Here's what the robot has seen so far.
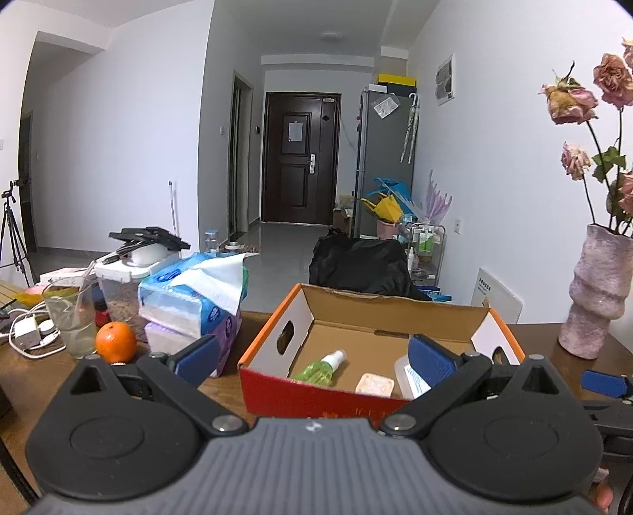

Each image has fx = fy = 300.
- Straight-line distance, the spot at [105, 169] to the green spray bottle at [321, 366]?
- 316.1 cm
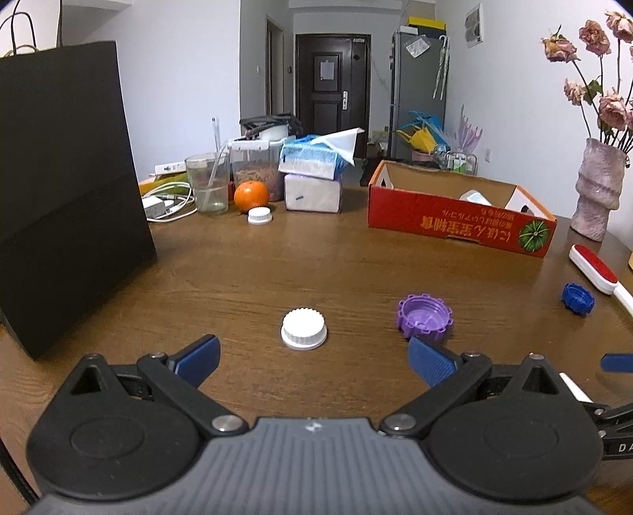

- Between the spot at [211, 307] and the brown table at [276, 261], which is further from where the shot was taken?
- the brown table at [276, 261]
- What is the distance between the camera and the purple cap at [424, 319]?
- 27.5 cm
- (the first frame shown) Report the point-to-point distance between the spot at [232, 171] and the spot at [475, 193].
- 290.6 cm
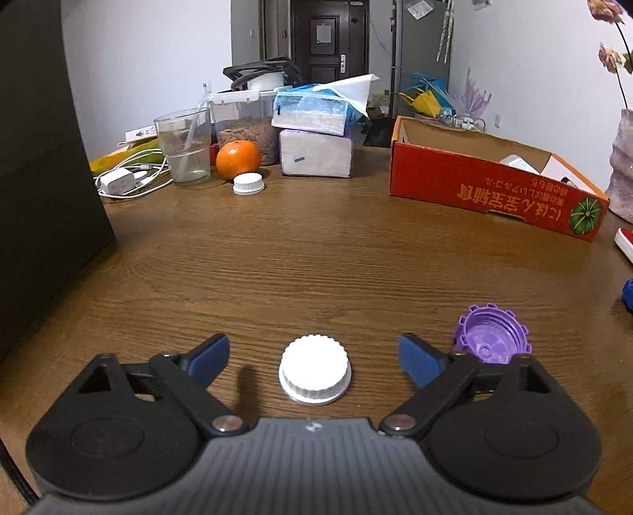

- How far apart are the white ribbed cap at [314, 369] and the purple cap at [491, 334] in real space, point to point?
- 12.0 cm
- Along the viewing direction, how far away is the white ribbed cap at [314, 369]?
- 15.2 cm
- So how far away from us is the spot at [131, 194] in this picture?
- 39.8 cm
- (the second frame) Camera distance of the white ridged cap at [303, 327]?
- 25.6 cm
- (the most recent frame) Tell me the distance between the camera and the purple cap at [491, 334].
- 16.9 cm
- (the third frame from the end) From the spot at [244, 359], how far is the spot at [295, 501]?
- 26.4 cm
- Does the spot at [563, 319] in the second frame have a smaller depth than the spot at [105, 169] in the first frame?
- yep
